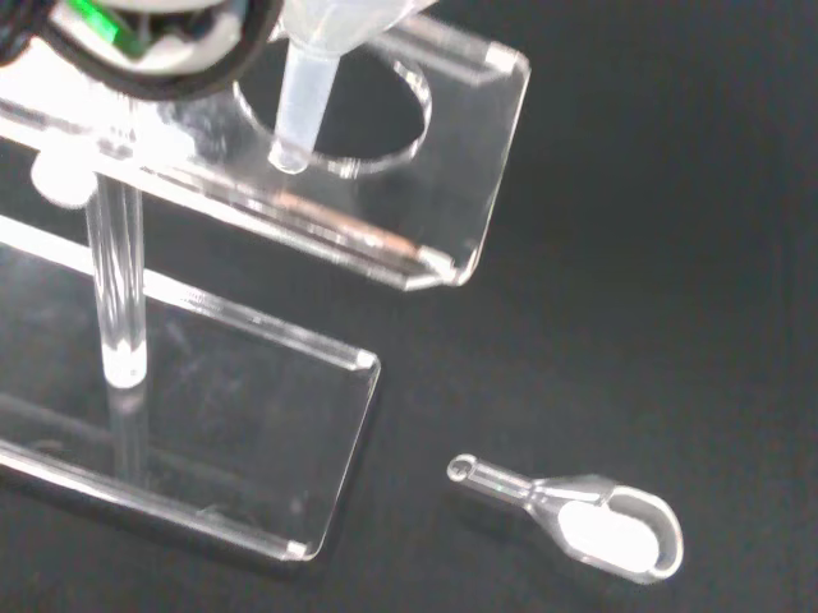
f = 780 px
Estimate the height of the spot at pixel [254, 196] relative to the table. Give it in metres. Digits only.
0.183
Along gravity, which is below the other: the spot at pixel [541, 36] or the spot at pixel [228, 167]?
spot at pixel [541, 36]
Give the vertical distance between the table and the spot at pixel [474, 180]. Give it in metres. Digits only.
0.186
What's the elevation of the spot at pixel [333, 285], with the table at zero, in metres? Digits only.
0.000
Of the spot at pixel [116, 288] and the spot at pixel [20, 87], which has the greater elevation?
spot at pixel [20, 87]
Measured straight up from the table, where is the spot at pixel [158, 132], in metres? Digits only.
0.182
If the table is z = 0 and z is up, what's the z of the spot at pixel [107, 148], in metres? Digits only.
0.180
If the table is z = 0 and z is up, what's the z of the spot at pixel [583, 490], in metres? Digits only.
0.020
